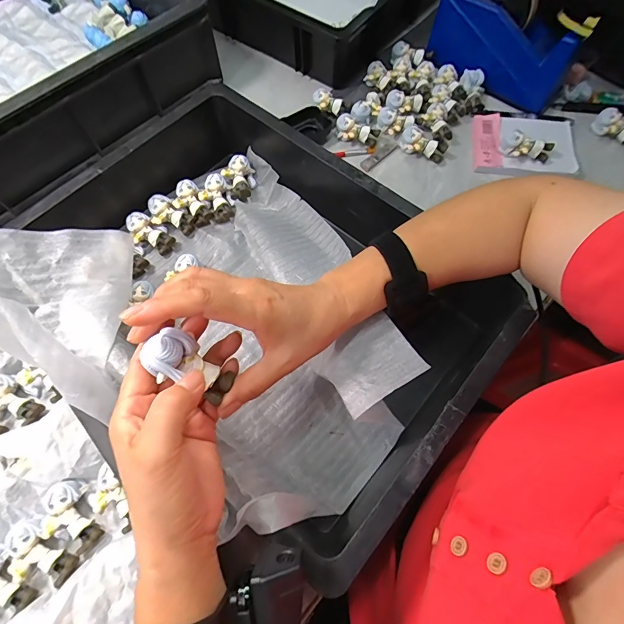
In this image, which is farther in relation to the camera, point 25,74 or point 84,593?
point 25,74

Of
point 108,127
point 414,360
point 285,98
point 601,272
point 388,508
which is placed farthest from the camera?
point 285,98

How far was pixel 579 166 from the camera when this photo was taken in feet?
1.582

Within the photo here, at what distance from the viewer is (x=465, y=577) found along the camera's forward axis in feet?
0.735

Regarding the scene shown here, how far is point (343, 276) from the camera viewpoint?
304mm

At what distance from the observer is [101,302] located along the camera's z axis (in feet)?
1.101

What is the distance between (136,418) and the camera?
216 millimetres

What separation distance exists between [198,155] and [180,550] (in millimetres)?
466

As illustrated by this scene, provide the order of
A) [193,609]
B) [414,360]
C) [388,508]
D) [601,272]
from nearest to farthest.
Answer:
[193,609]
[601,272]
[388,508]
[414,360]

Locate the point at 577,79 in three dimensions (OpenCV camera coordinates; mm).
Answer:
(367, -322, 513)

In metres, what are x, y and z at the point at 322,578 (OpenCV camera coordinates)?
(0.007, 0.180, 0.250)

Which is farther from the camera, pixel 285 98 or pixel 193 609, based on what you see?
pixel 285 98

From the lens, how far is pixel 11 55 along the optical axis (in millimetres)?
543

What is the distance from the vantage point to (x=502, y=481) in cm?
24.1

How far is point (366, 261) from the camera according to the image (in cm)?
31.0

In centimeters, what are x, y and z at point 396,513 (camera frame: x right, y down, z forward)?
(6.1, 14.6, 26.8)

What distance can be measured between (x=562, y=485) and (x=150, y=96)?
614 millimetres

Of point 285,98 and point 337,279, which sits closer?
point 337,279

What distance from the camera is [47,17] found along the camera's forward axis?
1.898 feet

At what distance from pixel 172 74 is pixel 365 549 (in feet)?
1.967

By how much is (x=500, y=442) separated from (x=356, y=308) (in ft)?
0.447

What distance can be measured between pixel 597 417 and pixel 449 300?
0.768 feet

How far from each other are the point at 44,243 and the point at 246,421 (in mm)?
249
